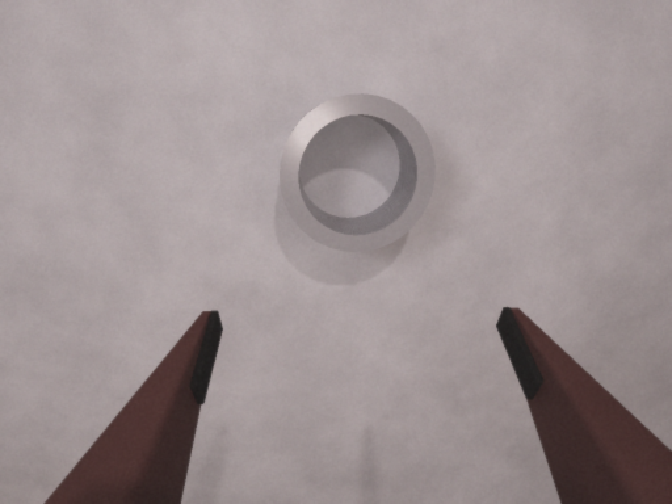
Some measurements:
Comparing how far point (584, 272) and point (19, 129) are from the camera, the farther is point (584, 272).
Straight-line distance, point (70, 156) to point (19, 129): 3.4 centimeters.
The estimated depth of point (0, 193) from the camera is 28.0 centimeters.
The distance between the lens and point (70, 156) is 27.6 centimeters.
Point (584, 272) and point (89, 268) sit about 40.6 centimeters from each other.
